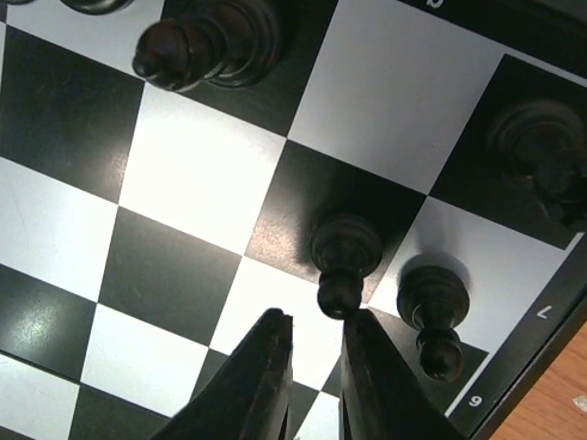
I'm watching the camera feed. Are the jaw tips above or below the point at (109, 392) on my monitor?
In the camera image, the jaw tips are above the point at (109, 392).

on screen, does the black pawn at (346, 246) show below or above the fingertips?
The black pawn at (346, 246) appears above the fingertips in the 2D image.

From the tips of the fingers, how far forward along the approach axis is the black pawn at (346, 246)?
The fingertips would come level with the black pawn at (346, 246) after a forward move of 7 mm.

